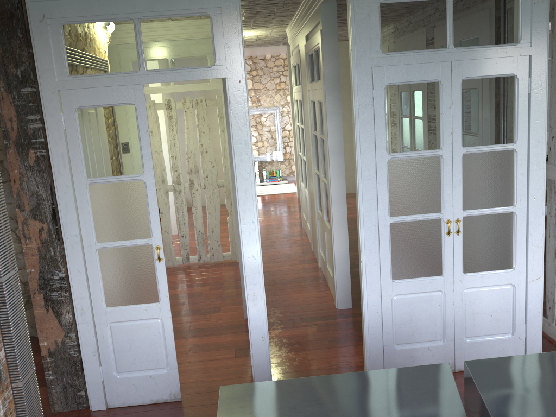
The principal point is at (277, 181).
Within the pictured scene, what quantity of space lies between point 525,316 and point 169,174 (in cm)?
545

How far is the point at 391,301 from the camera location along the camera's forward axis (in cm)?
334

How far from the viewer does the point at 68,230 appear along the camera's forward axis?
3.10m

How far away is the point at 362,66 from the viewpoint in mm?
3033

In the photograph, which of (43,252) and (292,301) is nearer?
(43,252)

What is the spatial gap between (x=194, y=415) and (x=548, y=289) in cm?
283

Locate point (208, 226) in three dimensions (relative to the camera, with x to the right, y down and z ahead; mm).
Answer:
(-877, 564, 6091)

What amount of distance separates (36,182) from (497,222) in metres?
3.06

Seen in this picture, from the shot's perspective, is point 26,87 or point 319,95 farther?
point 319,95

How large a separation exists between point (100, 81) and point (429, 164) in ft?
7.12

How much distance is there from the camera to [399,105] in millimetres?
3116

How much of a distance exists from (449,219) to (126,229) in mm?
2155

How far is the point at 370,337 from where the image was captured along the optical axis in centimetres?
335

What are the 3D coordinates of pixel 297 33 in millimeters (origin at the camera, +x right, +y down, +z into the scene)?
(239, -1839, 5964)

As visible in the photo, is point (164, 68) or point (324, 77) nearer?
point (164, 68)

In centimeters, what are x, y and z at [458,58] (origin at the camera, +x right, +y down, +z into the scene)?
(115, -78, 306)

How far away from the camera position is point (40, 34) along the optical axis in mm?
2888

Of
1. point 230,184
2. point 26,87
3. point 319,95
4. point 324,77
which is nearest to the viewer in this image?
point 26,87

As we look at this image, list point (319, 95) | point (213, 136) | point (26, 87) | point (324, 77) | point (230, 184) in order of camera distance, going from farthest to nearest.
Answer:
1. point (213, 136)
2. point (230, 184)
3. point (319, 95)
4. point (324, 77)
5. point (26, 87)

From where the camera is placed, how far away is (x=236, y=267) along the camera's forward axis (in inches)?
234

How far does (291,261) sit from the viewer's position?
602 cm

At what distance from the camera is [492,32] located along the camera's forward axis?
10.1 ft

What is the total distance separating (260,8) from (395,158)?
280 cm
